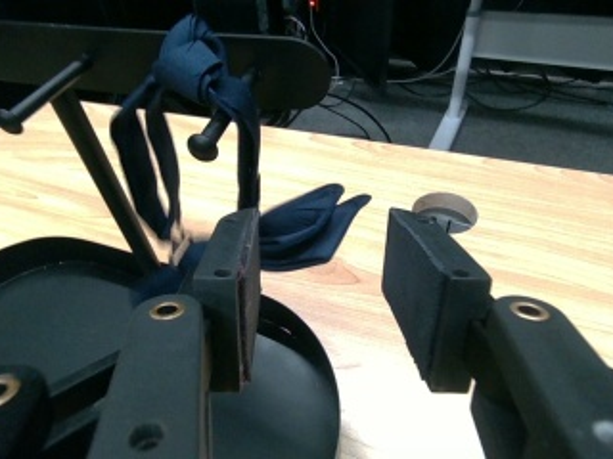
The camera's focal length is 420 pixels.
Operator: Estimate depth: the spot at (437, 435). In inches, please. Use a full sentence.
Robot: From where the picture was taken, the spot at (437, 435) is about 8.6 in away.
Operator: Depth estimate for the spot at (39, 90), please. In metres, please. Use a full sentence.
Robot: From where the picture was taken, the spot at (39, 90) is about 0.132 m away.
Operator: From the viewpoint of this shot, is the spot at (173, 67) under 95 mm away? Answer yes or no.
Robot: No
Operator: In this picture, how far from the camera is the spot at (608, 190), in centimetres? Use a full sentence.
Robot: Measured from the camera, the spot at (608, 190) is 34.2 cm away.
